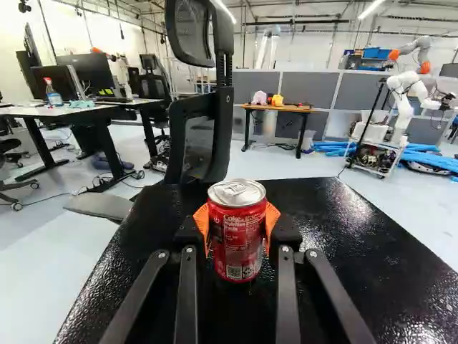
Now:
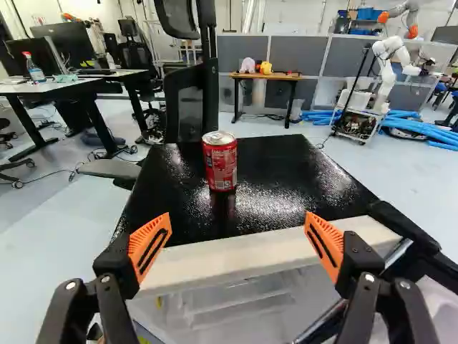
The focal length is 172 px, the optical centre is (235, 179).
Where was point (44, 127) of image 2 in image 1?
[58, 149]
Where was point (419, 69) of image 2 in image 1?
[439, 103]
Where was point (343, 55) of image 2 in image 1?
[355, 89]
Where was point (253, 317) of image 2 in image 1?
out of view
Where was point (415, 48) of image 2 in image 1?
[429, 83]
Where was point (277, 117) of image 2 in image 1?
[288, 147]
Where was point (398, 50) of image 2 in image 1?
[415, 85]
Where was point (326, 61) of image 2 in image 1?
[337, 94]
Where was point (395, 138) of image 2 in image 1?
[415, 172]
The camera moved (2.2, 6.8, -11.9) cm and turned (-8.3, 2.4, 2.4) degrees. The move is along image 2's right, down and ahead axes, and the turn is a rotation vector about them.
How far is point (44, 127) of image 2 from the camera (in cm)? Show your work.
Match in image 1: (58, 149)
Lens distortion: too large to triangulate
Depth by eye ≈ 263.3 cm
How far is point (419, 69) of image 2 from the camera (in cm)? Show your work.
Match in image 1: (439, 103)
Lens distortion: too large to triangulate
Depth by eye ≈ 174.7 cm
